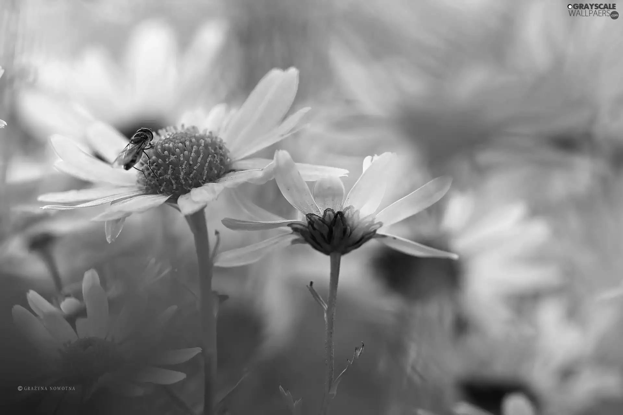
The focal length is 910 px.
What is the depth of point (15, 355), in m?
0.15
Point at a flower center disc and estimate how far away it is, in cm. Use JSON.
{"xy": [184, 161], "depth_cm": 17.9}
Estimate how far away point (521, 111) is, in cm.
26.4
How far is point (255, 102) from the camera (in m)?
0.18
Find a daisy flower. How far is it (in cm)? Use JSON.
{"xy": [188, 157], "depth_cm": 18.2}
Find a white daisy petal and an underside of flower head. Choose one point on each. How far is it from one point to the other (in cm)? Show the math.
White daisy petal: pixel (300, 167), depth ≈ 16.9 cm
Underside of flower head: pixel (337, 212), depth ≈ 16.2 cm
Gap in the image plane ≈ 1.1 cm
Depth gap = 16.9 − 16.2 = 0.7 cm
Total distance = √(gap in the image plane² + depth gap²) = √(1.1² + 0.7²) = 1.3 cm
